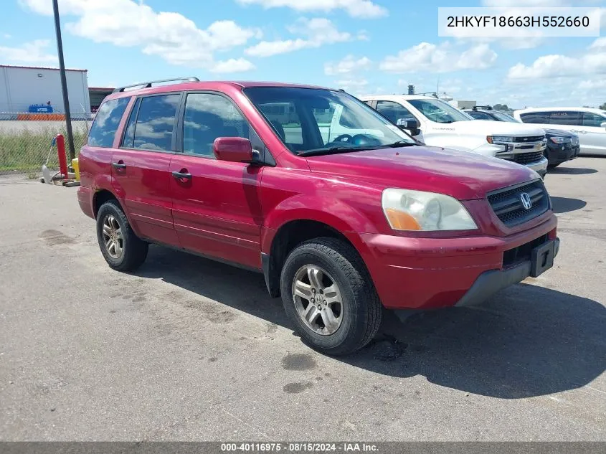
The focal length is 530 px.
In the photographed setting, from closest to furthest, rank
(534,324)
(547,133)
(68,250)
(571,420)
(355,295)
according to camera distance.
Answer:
1. (571,420)
2. (355,295)
3. (534,324)
4. (68,250)
5. (547,133)

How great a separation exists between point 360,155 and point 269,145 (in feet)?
2.18

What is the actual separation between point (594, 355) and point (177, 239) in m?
3.39

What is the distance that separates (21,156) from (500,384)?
1746 centimetres

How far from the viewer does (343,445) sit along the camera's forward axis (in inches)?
104

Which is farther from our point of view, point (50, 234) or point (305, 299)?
point (50, 234)

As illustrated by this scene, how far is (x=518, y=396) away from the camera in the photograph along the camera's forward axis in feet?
10.0

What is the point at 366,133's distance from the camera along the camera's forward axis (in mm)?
4473

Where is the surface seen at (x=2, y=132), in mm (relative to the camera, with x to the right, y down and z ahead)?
(-9985, -3146, 17547)

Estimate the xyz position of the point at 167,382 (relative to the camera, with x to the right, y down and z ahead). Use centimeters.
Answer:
(-84, 97, 329)

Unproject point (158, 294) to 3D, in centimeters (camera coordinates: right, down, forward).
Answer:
(-136, 63, 496)

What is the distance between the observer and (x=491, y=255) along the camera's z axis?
3.11 m

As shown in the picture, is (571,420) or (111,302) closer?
(571,420)

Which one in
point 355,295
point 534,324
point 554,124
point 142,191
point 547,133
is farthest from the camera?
point 554,124

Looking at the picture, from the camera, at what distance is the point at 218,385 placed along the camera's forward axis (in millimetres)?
3242

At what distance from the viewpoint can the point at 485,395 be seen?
3068 millimetres

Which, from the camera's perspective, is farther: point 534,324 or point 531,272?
point 534,324

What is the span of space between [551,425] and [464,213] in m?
1.22

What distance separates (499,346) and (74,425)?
276cm

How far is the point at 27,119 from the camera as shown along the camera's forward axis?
3297 centimetres

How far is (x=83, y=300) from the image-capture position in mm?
4816

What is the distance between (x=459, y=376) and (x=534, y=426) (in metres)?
0.61

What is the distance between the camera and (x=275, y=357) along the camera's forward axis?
3602 millimetres
